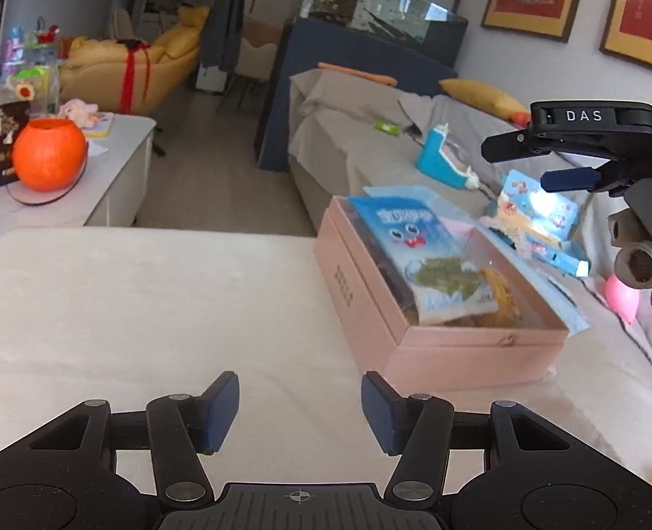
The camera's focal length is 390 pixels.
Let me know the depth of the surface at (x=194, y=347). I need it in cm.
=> It's roughly 25.8 cm from the lens.
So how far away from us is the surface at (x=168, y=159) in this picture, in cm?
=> 189.8 cm from the camera.
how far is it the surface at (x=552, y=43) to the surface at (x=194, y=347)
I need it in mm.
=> My estimate is 1944 mm.
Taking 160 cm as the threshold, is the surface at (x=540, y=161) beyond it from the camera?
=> No.
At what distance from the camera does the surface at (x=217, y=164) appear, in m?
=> The depth is 2.022 m.
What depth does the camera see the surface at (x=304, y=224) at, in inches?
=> 65.9 in, roughly.
